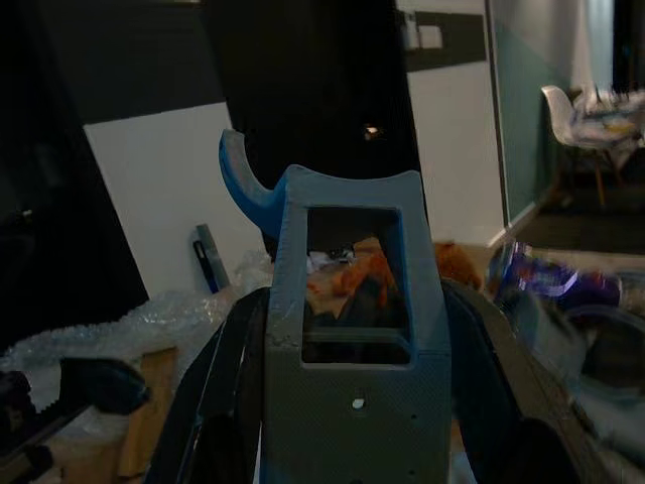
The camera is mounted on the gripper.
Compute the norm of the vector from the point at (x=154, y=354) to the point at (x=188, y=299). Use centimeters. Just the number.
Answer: 6.4
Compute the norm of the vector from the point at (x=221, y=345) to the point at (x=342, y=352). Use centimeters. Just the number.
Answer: 2.6
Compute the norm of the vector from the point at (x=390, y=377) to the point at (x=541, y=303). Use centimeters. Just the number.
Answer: 28.5
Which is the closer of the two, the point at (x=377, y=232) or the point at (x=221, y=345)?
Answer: point at (x=221, y=345)
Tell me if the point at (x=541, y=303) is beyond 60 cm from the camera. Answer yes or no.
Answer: no
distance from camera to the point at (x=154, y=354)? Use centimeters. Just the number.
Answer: 42.1
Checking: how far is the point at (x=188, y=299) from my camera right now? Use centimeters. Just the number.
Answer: 43.6
